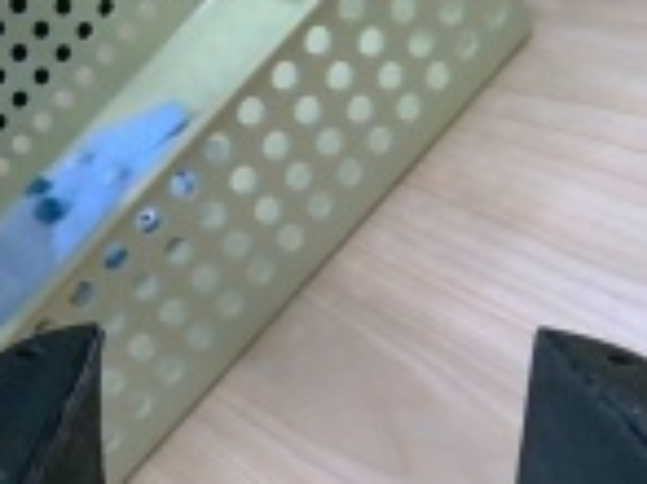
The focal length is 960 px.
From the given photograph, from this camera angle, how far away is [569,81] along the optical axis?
1.108ft

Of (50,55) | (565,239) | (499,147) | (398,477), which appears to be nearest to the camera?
(398,477)

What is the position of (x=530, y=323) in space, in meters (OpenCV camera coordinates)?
(0.059, 0.024, 0.286)

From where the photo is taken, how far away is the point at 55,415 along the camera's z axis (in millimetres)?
80

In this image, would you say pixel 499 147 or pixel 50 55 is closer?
pixel 499 147

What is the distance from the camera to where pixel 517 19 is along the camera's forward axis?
0.35 m

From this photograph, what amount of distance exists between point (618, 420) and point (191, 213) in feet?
0.72

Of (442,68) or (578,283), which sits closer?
(578,283)

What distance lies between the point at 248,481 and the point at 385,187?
0.11 meters

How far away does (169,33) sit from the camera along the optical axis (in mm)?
487

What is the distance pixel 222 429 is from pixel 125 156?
0.14 meters

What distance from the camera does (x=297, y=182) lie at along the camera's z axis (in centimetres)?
31.7

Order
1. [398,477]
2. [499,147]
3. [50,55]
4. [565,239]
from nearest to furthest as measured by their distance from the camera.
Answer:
[398,477] → [565,239] → [499,147] → [50,55]

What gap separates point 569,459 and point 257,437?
0.22 m

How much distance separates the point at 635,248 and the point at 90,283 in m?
0.16

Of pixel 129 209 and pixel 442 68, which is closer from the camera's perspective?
pixel 129 209

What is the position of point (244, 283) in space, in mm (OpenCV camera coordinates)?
(-27, 14, 317)

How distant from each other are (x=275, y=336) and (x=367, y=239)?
4.7cm

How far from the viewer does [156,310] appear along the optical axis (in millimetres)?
298

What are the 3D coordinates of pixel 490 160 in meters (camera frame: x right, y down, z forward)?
(0.055, -0.027, 0.334)

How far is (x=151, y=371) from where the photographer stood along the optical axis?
30.6 centimetres

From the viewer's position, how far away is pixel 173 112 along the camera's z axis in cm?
41.8

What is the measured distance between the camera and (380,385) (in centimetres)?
29.8
